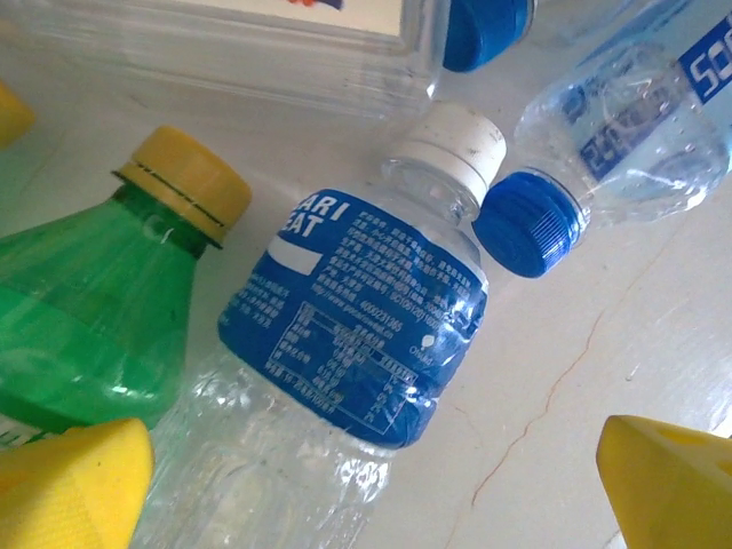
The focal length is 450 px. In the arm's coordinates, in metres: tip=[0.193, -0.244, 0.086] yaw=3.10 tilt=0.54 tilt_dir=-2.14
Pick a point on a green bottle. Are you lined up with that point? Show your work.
Green bottle: at (97, 280)
Spot straight below the gripper: (365, 431)
Error right in the image ≈ -0.057 m
Error up in the image ≈ 0.034 m
Image right, in the arm's axes = (cos(yaw), sin(yaw)) = (cos(3.10), sin(3.10)) = (-0.999, 0.042)
Image up, in the arm's axes = (-sin(yaw), cos(yaw)) = (-0.042, -0.999)
Move = error right × image right + error up × image up = -0.057 × (-0.999, 0.042) + 0.034 × (-0.042, -0.999) = (0.056, -0.036) m
Goal = tip + move = (0.193, -0.244) + (0.056, -0.036) = (0.249, -0.280) m
Distance to move = √(0.056² + (-0.036)²) = 0.067 m
Lined up (within 0.02 m)? 0.067 ≥ 0.02, so no
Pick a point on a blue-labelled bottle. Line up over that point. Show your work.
Blue-labelled bottle: at (349, 328)
Spot straight below the gripper: (365, 431)
Error right in the image ≈ -0.004 m
Error up in the image ≈ 0.023 m
Image right, in the arm's axes = (cos(yaw), sin(yaw)) = (cos(3.10), sin(3.10)) = (-0.999, 0.042)
Image up, in the arm's axes = (-sin(yaw), cos(yaw)) = (-0.042, -0.999)
Move = error right × image right + error up × image up = -0.004 × (-0.999, 0.042) + 0.023 × (-0.042, -0.999) = (0.003, -0.023) m
Goal = tip + move = (0.193, -0.244) + (0.003, -0.023) = (0.196, -0.267) m
Distance to move = √(0.003² + (-0.023)²) = 0.023 m
Lined up already (within 0.02 m)? 0.023 ≥ 0.02, so no
